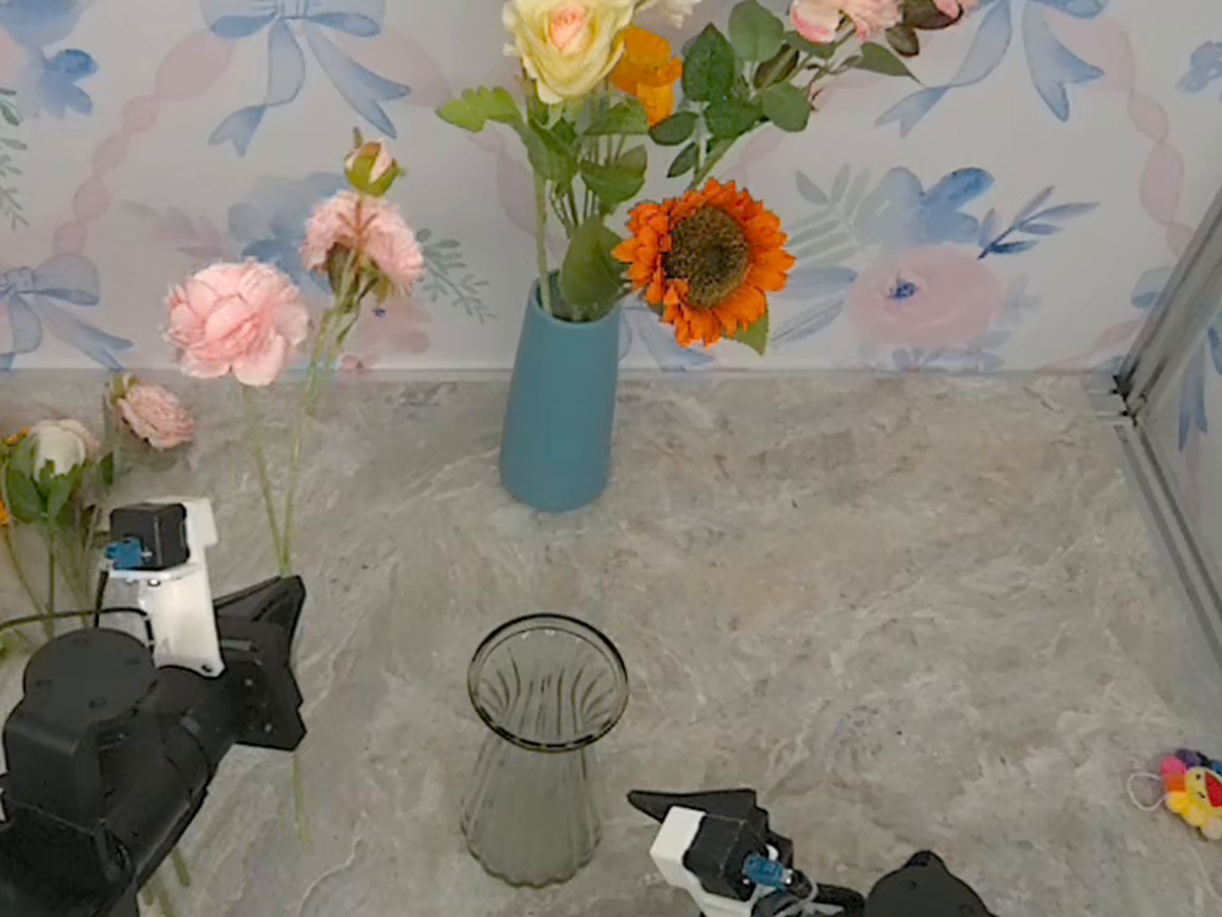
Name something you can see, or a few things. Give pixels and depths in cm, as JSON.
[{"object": "teal ceramic vase", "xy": [559, 408], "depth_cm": 109.0}, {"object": "clear glass vase", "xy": [532, 788], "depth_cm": 90.9}, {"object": "pink rose flower stem", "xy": [172, 425], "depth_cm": 114.7}]
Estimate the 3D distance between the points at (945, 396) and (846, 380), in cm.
9.3
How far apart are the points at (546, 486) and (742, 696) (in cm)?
26.3
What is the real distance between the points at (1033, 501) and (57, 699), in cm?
91.6
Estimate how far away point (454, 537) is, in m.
1.12
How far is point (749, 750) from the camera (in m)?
0.99
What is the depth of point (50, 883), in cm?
56.3
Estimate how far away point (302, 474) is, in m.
1.16
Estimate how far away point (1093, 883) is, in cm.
91.9
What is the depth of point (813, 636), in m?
1.06
